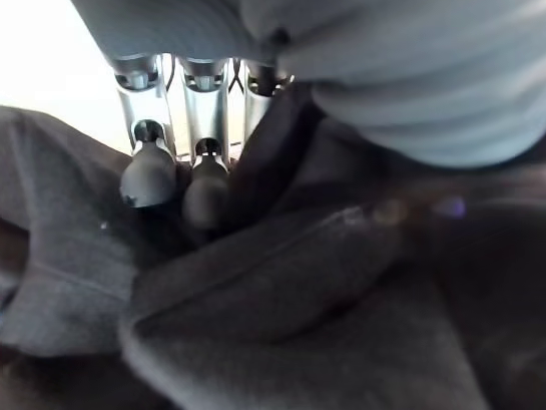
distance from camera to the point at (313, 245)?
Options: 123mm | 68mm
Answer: 68mm
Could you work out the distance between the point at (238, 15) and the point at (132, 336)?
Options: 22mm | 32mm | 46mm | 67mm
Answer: 67mm
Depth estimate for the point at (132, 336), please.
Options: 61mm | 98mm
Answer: 61mm
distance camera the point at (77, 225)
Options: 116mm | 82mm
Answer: 82mm
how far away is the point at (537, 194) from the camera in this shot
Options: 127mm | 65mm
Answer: 65mm
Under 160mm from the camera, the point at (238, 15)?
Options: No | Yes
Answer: Yes
